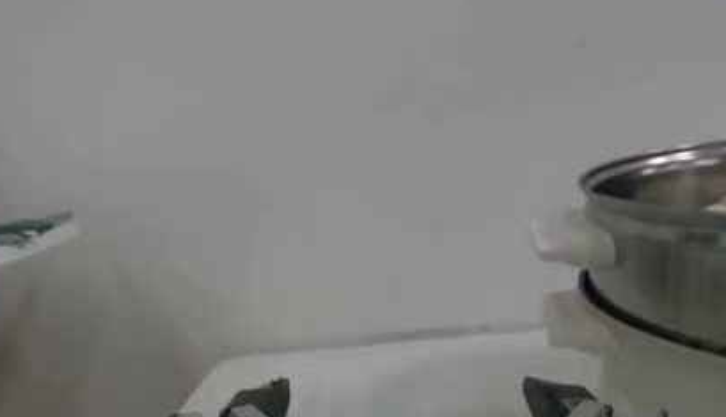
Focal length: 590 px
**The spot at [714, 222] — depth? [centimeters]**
26.9 centimeters

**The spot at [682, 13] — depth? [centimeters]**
61.1 centimeters

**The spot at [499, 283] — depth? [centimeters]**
69.6 centimeters

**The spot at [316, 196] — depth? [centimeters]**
70.9 centimeters

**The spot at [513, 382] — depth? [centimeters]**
57.9 centimeters

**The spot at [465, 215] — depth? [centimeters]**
68.7 centimeters

